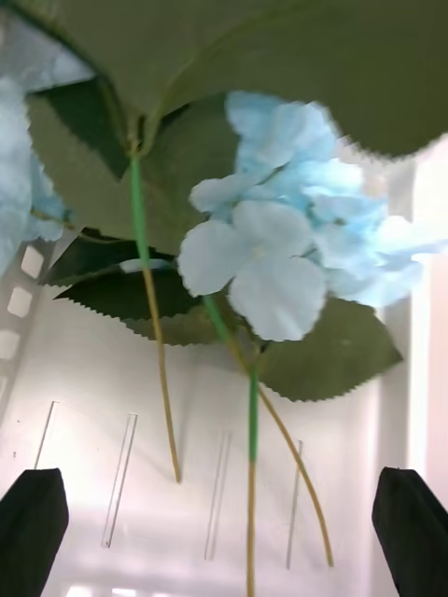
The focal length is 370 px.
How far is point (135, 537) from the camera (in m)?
0.207
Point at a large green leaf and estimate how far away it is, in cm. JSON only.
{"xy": [344, 347], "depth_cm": 24.6}
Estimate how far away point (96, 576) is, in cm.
19.6
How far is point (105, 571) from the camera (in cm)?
19.8
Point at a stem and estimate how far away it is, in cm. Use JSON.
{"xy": [327, 544], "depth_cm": 22.5}
